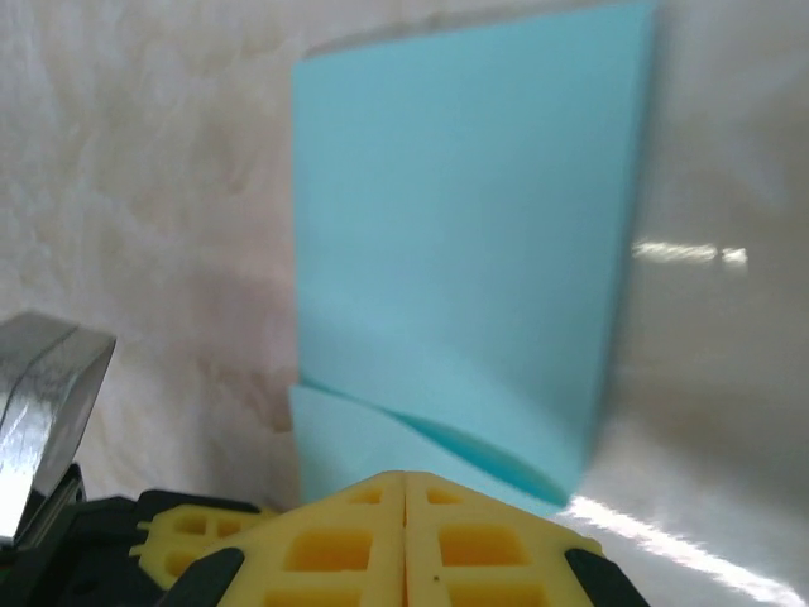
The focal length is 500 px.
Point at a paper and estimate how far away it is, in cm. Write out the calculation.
Location: (464, 158)
Endpoints: (472, 29), (472, 476)
Apparent size = 476 − 29 = 447 px
True size ≈ 10.8 cm
Distance = focal length × true size ÷ apparent size = 500 × 10.8 ÷ 447 = 12.1 cm
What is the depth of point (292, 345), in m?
0.164
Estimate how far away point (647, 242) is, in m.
0.097
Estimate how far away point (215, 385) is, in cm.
19.5
